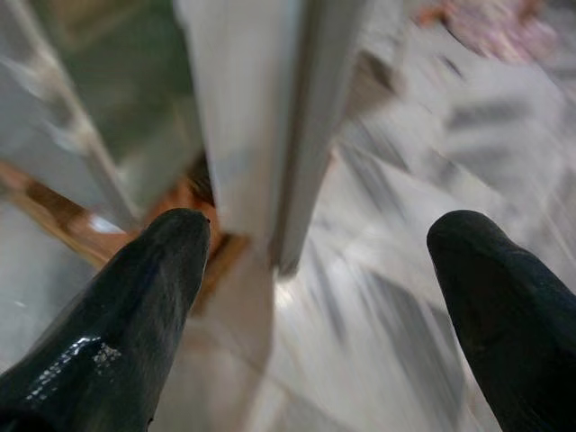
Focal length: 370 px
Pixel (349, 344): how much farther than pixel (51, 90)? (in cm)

42.1 cm

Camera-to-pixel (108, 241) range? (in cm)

66.4 cm

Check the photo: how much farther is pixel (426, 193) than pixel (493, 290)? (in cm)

92.4 cm

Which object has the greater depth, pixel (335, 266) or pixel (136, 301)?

pixel (335, 266)

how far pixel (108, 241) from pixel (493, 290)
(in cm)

69.6 cm

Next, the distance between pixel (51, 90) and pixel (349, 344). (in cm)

69.6 cm

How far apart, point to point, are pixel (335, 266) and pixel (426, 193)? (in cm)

34.1 cm

